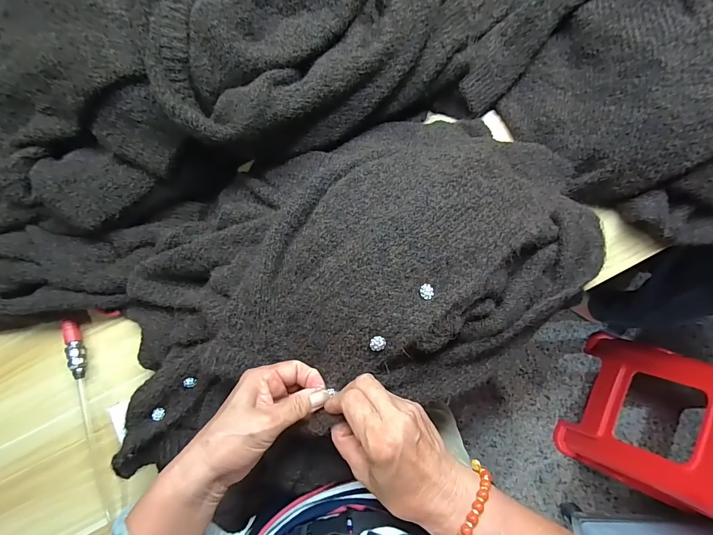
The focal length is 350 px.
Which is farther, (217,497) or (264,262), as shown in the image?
(264,262)

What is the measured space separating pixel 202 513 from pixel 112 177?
0.450m

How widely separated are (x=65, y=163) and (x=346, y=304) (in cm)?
46.8

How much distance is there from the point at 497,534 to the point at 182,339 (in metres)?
0.390

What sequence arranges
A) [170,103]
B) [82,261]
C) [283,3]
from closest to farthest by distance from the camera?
[170,103] < [283,3] < [82,261]

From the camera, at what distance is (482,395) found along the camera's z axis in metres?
1.177

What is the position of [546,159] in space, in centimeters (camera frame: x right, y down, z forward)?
(28.6, -16.3, 52.5)

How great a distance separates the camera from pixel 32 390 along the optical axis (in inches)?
21.28

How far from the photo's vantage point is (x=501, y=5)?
530 millimetres

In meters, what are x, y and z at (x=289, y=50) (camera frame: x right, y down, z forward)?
(-0.084, -0.269, 0.432)

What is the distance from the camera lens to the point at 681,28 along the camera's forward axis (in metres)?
0.451

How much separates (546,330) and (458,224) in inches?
41.28

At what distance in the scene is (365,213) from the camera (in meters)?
0.358

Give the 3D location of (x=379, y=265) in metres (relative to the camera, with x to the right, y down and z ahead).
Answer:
(0.022, -0.002, 0.327)

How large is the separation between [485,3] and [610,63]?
0.681 feet

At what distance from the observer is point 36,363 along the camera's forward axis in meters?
0.549

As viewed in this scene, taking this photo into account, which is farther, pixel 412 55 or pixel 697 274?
pixel 697 274

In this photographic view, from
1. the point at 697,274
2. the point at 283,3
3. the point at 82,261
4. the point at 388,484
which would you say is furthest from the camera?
the point at 697,274

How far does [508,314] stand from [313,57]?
400mm

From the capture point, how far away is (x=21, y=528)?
0.507m

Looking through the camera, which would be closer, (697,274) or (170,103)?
(170,103)

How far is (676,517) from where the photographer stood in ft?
3.249

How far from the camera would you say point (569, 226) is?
464mm
